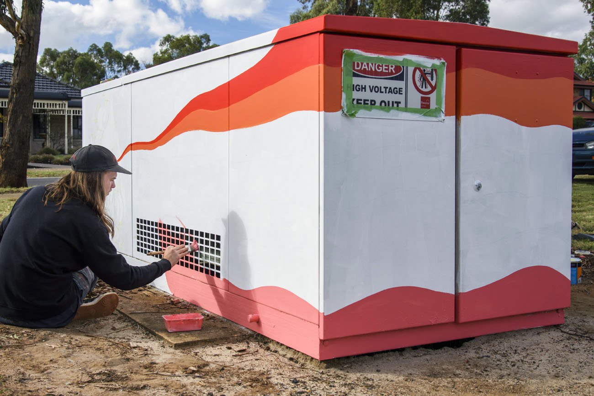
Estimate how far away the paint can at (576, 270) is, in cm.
563.7
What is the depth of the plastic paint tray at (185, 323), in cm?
424.2
